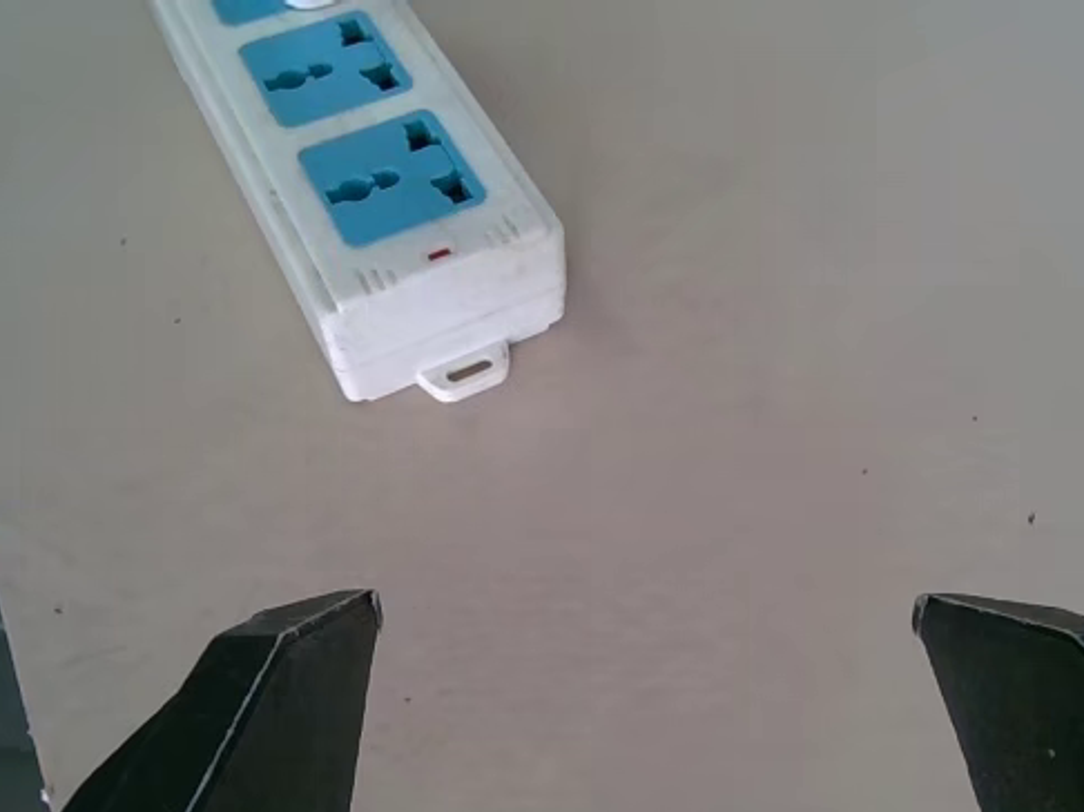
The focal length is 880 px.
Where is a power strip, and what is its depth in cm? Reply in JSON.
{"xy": [415, 239], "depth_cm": 19.4}
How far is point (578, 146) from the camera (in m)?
0.26
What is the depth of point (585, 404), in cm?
21.9
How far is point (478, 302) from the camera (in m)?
0.20
